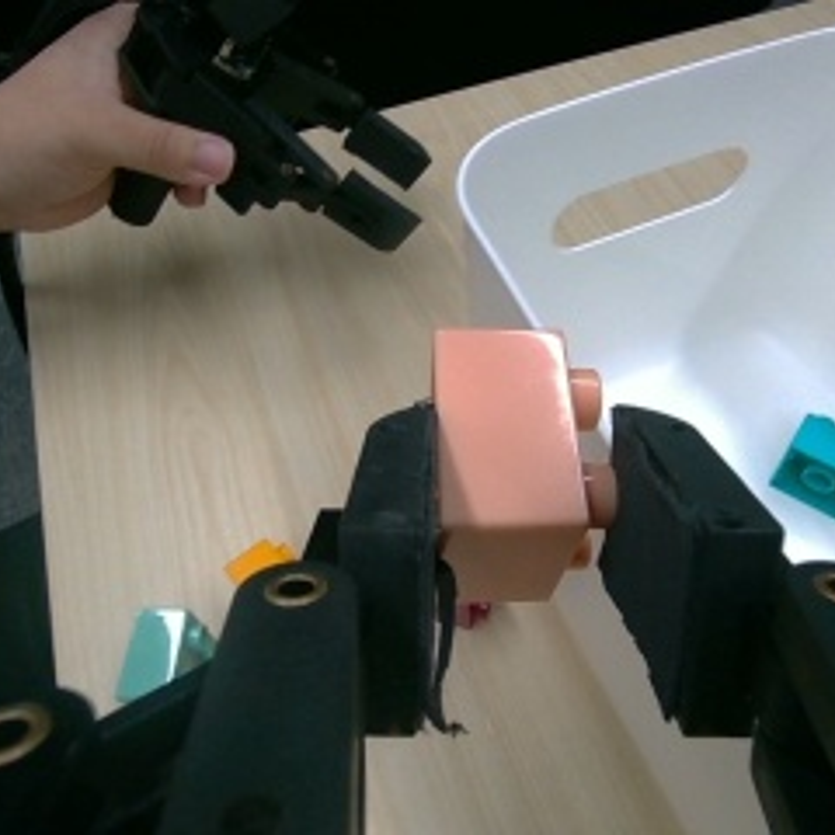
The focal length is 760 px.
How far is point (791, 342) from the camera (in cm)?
34.7
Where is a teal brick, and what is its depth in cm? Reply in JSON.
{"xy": [829, 464], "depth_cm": 28.4}
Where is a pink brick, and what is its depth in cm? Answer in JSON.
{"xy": [509, 460], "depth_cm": 9.9}
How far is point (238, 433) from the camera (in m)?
0.35
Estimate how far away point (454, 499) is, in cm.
9.5
